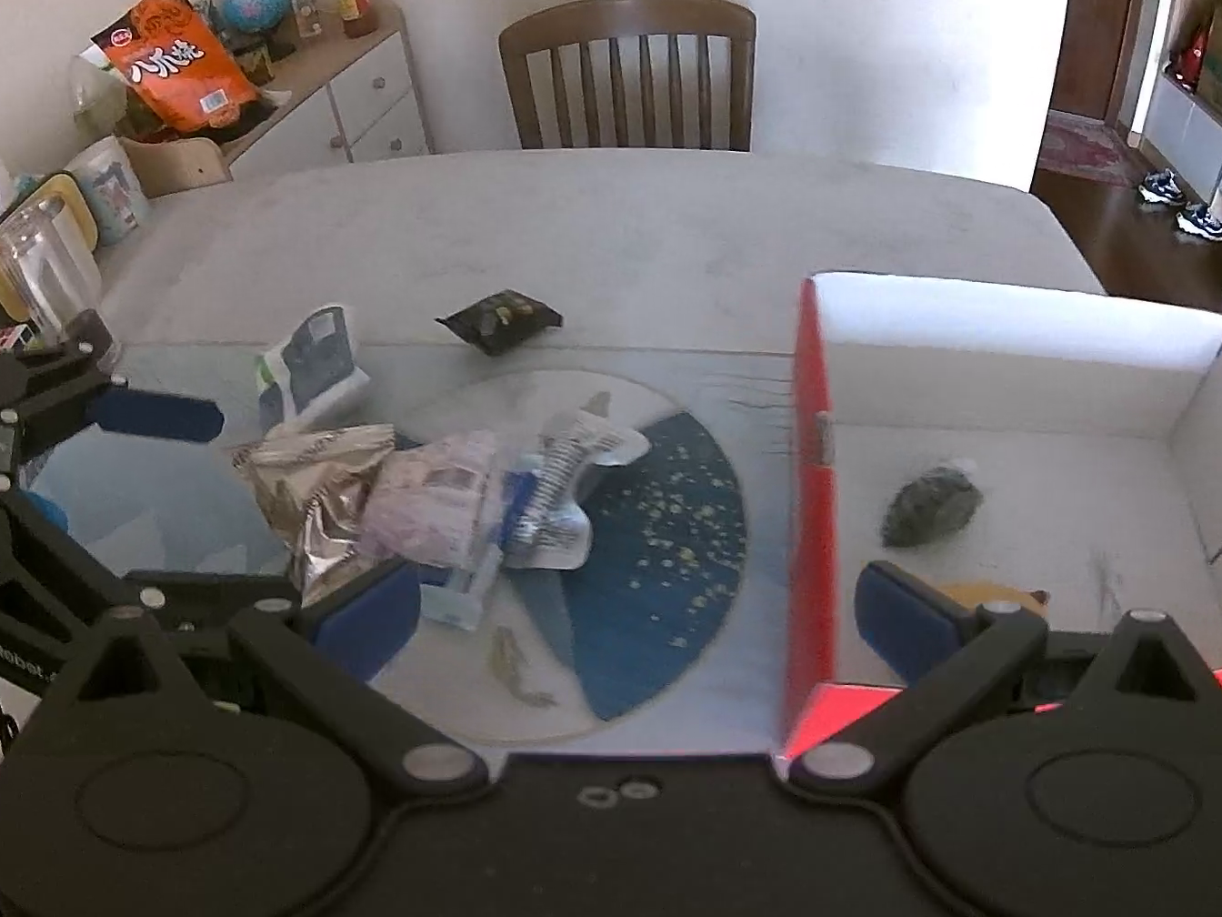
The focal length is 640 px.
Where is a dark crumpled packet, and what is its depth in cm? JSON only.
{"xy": [934, 507], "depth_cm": 30.1}
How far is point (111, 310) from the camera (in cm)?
48.7
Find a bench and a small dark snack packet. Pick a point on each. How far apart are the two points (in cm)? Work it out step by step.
Bench: at (628, 18), depth ≈ 91.7 cm
Small dark snack packet: at (499, 320), depth ≈ 41.3 cm
Difference in the image plane ≈ 58.2 cm
Depth difference = 91.7 - 41.3 = 50.4 cm
Straight-line distance = sqrt(difference in the image plane^2 + depth difference^2) = sqrt(58.2^2 + 50.4^2) = 77.0 cm
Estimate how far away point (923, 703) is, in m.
0.061
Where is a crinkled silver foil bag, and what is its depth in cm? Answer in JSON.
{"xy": [320, 479], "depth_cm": 29.0}
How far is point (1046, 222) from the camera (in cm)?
49.7
